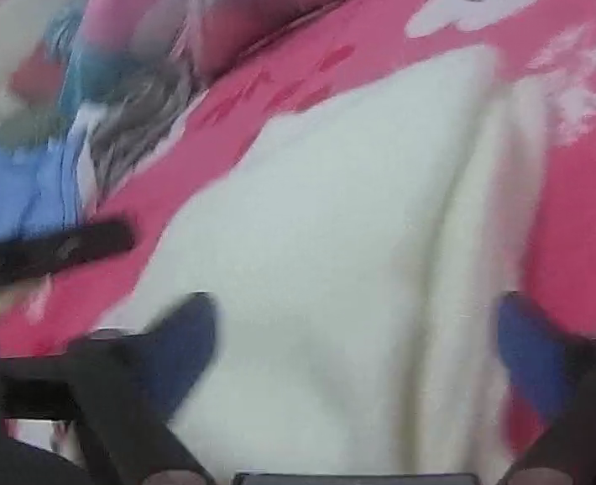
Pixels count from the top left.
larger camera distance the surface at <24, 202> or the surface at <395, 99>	the surface at <24, 202>
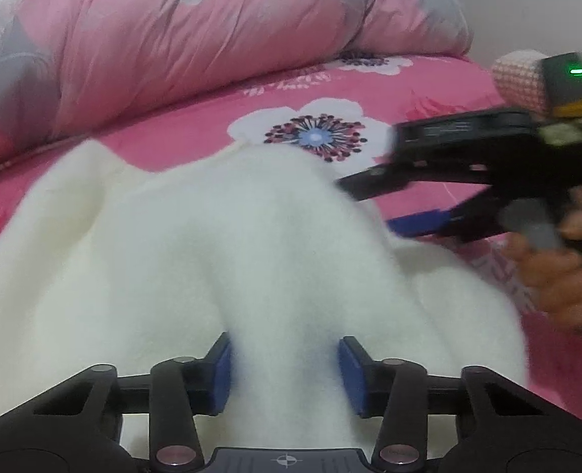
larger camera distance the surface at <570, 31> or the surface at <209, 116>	the surface at <570, 31>
